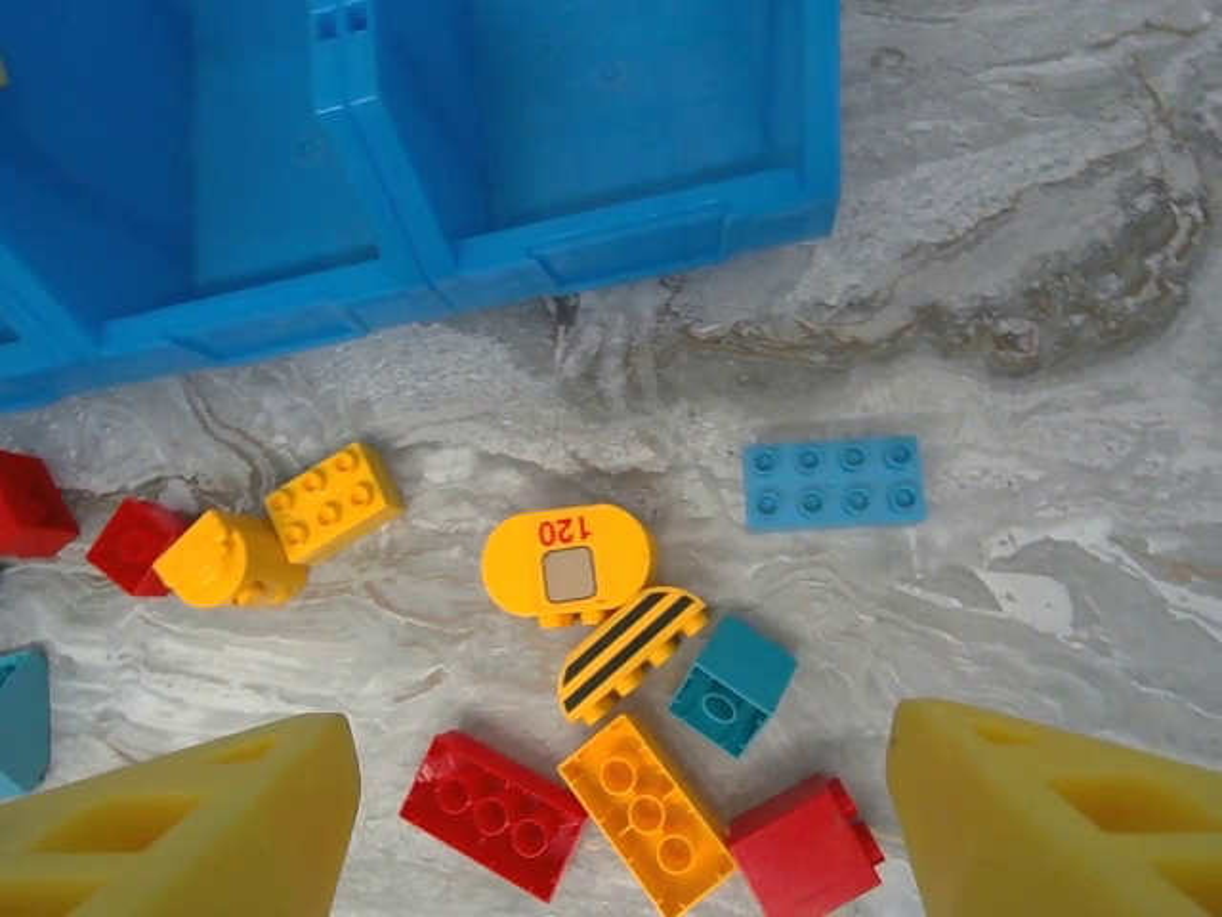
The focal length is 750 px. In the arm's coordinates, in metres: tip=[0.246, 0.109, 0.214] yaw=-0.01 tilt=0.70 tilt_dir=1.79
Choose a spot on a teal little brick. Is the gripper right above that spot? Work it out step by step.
Teal little brick: at (722, 692)
Spot straight below the gripper: (717, 677)
Gap right in the image: about 0.001 m
Gap up in the image: about -0.005 m
Image right, in the arm's axes = (cos(yaw), sin(yaw)) = (cos(-0.01), sin(-0.01)) = (1.000, -0.010)
Image up, in the arm's axes = (-sin(yaw), cos(yaw)) = (0.010, 1.000)
Move = gap right * image right + gap up * image up = 0.001 * (1.000, -0.010) + (-0.005) * (0.010, 1.000) = (0.001, -0.005) m
New position = tip + move = (0.246, 0.109) + (0.001, -0.005) = (0.247, 0.104) m
Length of the move = sqrt(0.001^2 + (-0.005)^2) = 0.005 m
Lined up (within 0.02 m)? 0.005 < 0.02, so yes
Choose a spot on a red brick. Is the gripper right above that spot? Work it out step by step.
Red brick: at (493, 812)
Spot straight below the gripper: (717, 677)
Gap right in the image: about -0.085 m
Gap up in the image: about -0.047 m
Image right, in the arm's axes = (cos(yaw), sin(yaw)) = (cos(-0.01), sin(-0.01)) = (1.000, -0.010)
Image up, in the arm's axes = (-sin(yaw), cos(yaw)) = (0.010, 1.000)
Move = gap right * image right + gap up * image up = -0.085 * (1.000, -0.010) + (-0.047) * (0.010, 1.000) = (-0.085, -0.046) m
New position = tip + move = (0.246, 0.109) + (-0.085, -0.046) = (0.161, 0.063) m
Length of the move = sqrt((-0.085)^2 + (-0.046)^2) = 0.097 m
Lined up (within 0.02 m)? 0.097 >= 0.02, so no
